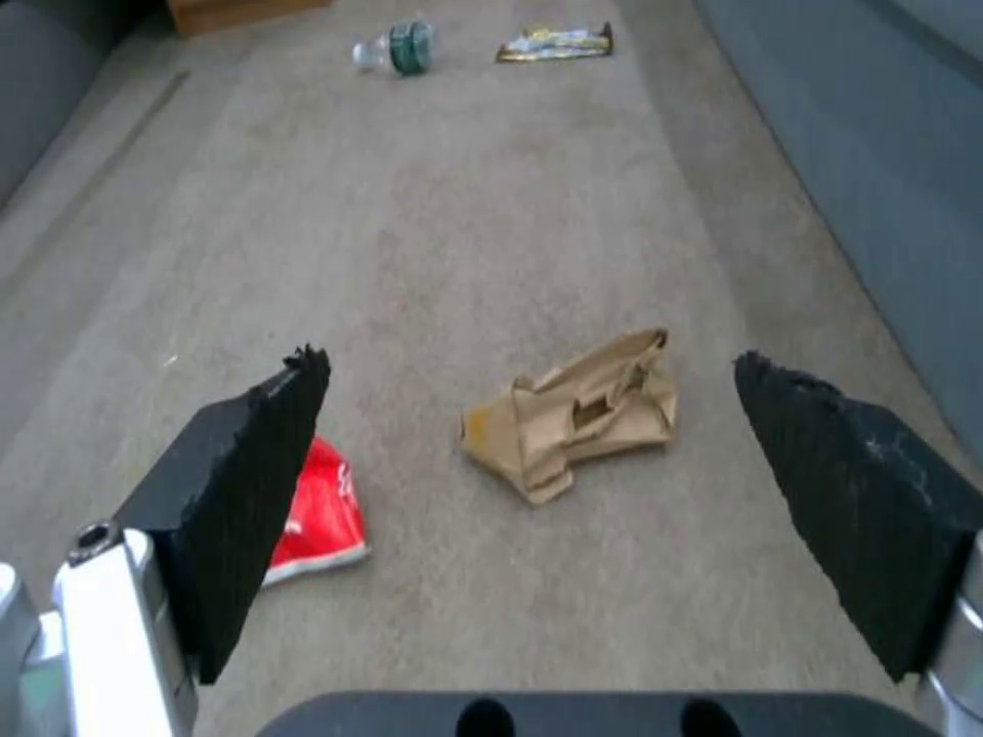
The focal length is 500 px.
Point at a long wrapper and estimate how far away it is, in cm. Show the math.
Location: (555, 41)
Edges: (499, 49), (612, 39)
Span in the image = √((612 − 499)² + (49 − 39)²) = 113 px
Physical span ≈ 19.9 cm
Depth = focal length × physical span ÷ span in the image = 500 × 19.9 ÷ 113 = 88.1 cm
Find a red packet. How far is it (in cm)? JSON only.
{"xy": [319, 512], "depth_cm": 38.4}
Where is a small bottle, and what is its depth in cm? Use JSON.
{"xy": [395, 49], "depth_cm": 87.9}
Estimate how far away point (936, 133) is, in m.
0.359
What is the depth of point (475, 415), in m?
0.406
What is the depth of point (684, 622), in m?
0.333
